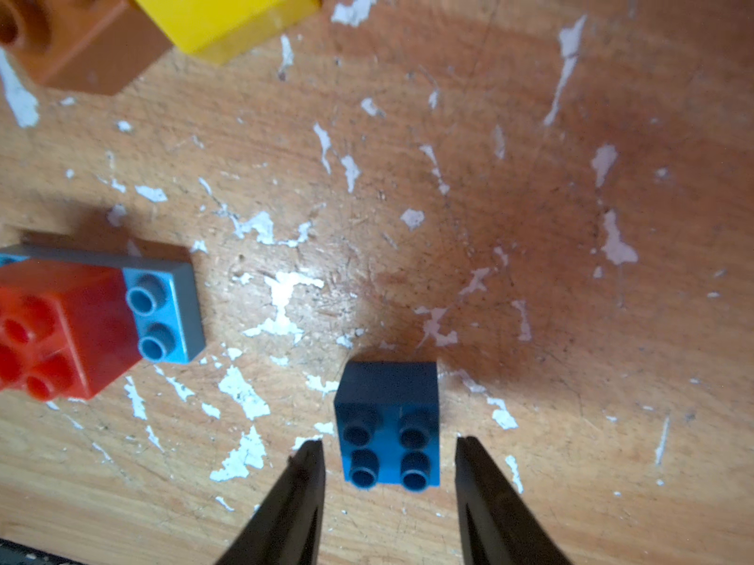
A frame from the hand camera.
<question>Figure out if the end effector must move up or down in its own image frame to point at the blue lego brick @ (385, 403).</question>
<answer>up</answer>
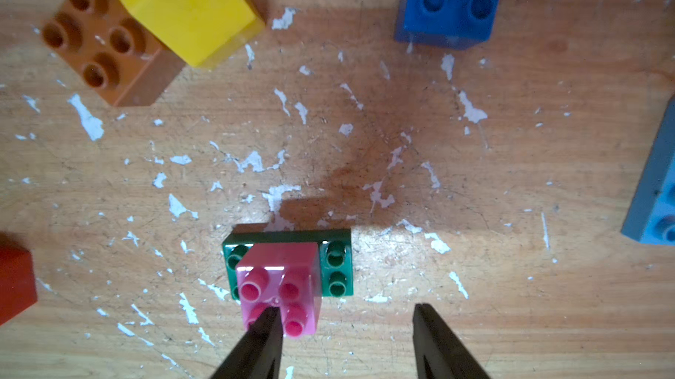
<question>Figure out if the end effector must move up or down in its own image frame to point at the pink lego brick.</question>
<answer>up</answer>
